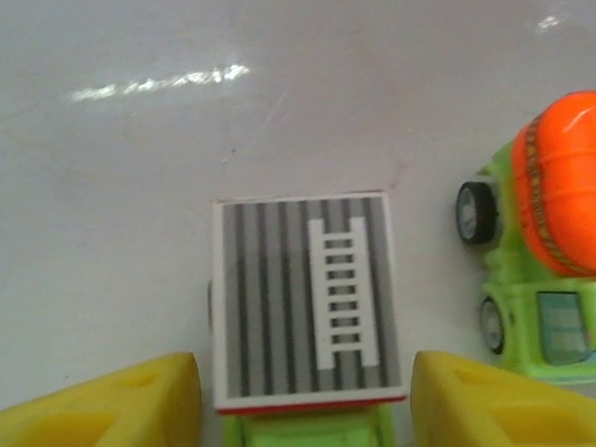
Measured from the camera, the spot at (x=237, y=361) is 2.7 in away.
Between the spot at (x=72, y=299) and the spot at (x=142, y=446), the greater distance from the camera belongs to the spot at (x=72, y=299).
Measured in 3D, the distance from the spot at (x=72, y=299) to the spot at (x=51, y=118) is 1.6 in.
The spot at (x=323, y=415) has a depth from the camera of 2.8 in.
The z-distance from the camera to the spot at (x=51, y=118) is 4.4 in.
